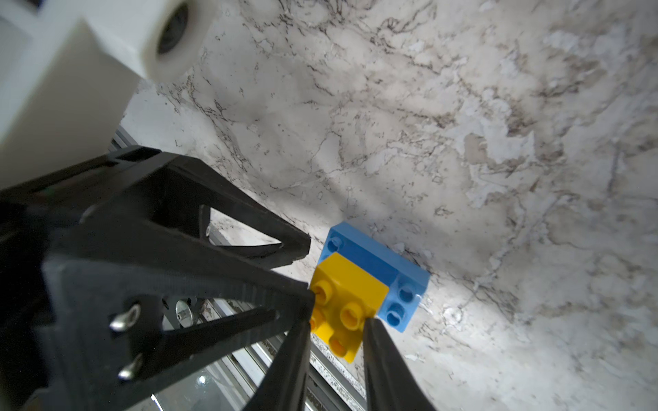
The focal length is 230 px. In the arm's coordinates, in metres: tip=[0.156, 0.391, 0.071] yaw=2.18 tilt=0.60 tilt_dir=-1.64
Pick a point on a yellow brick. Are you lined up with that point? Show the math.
Yellow brick: pixel (350, 294)
Where the gripper would land if it went straight down: (338, 327)
Error right in the image ≈ 0.005 m
Error up in the image ≈ 0.014 m
Image right, in the arm's axes = (cos(yaw), sin(yaw)) = (cos(2.18), sin(2.18)) = (-0.572, 0.820)
Image up, in the arm's axes = (-sin(yaw), cos(yaw)) = (-0.820, -0.572)
Move = error right · image right + error up · image up = 0.005 · (-0.572, 0.820) + 0.014 · (-0.820, -0.572) = (-0.014, -0.004) m
Target = tip + move = (0.156, 0.391) + (-0.014, -0.004) = (0.142, 0.387) m
Distance to move = √((-0.014)² + (-0.004)²) = 0.015 m
Lined up (within 0.02 m)? 0.015 < 0.02, so yes
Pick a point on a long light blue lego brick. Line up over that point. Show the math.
Long light blue lego brick: pixel (405, 278)
Where the gripper would land if it went straight down: (338, 327)
Error right in the image ≈ 0.020 m
Error up in the image ≈ 0.010 m
Image right, in the arm's axes = (cos(yaw), sin(yaw)) = (cos(2.18), sin(2.18)) = (-0.572, 0.820)
Image up, in the arm's axes = (-sin(yaw), cos(yaw)) = (-0.820, -0.572)
Move = error right · image right + error up · image up = 0.020 · (-0.572, 0.820) + 0.010 · (-0.820, -0.572) = (-0.020, 0.011) m
Target = tip + move = (0.156, 0.391) + (-0.020, 0.011) = (0.136, 0.402) m
Distance to move = √((-0.020)² + 0.011²) = 0.023 m
Lined up already (within 0.02 m)? 0.023 ≥ 0.02, so no
